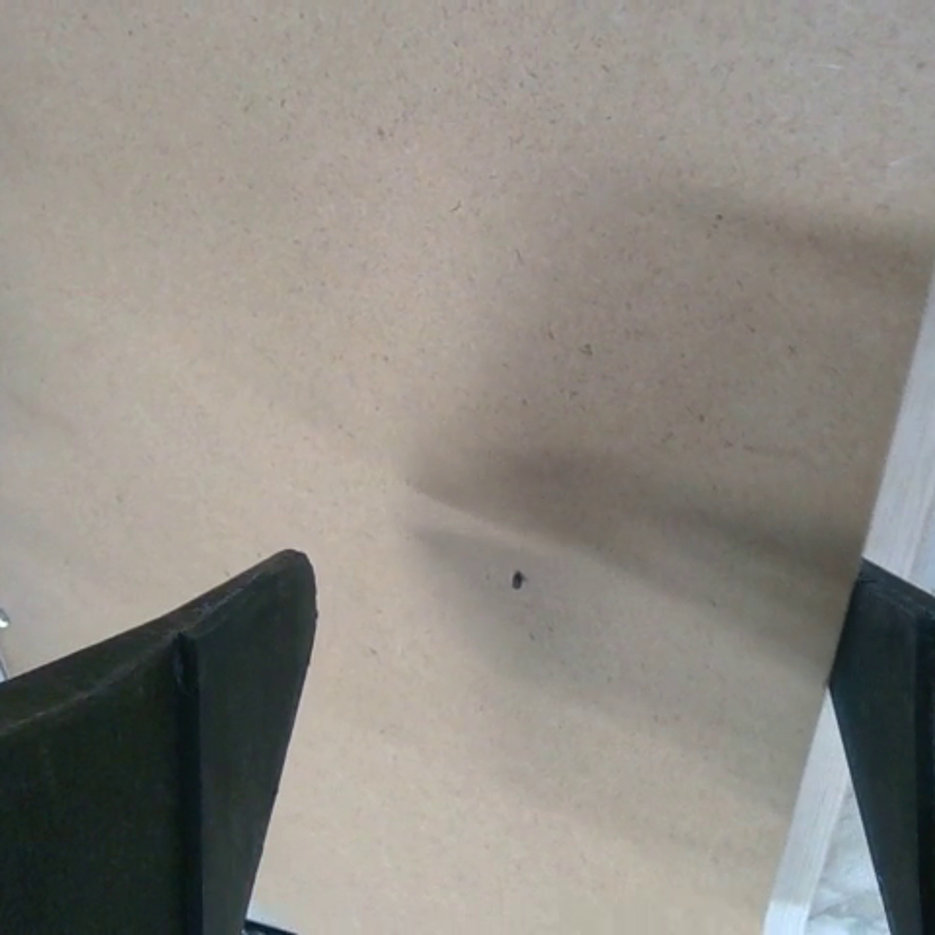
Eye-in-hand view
- Which way, and how far, should the hand shift sideways to be centered on the brown backing board at <415, 291>? (in cm) Round it.
- left 3 centimetres
- How far in front of the tool tip does the brown backing board at <415, 291> sit along the approach axis, ignoring sideways offset? (in cm) Round it.
- 4 centimetres
